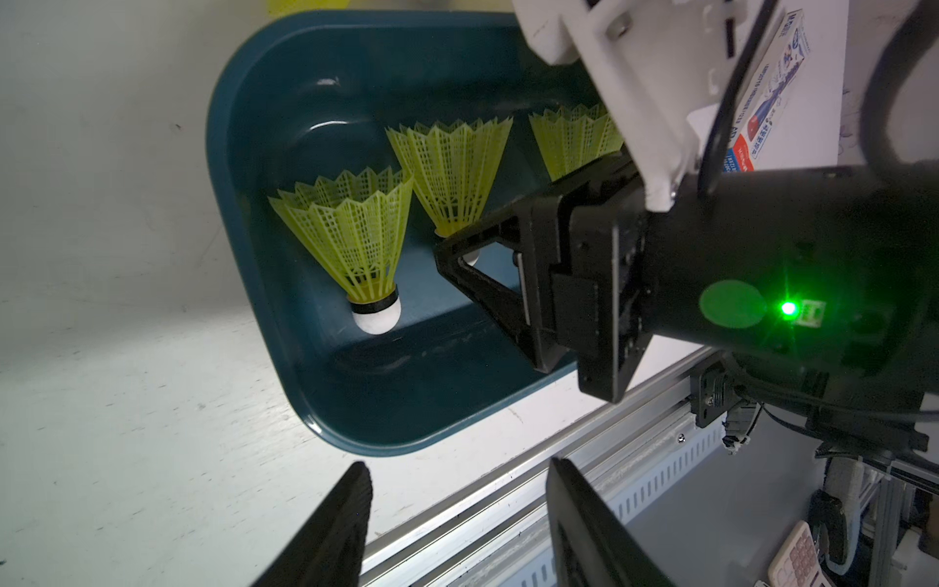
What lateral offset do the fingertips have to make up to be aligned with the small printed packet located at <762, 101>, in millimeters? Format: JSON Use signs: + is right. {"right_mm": 302}
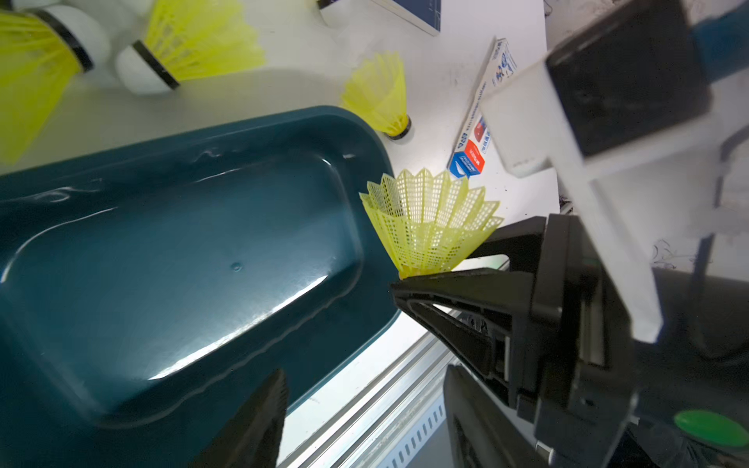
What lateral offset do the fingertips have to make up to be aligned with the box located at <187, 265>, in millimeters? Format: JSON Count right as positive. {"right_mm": -129}
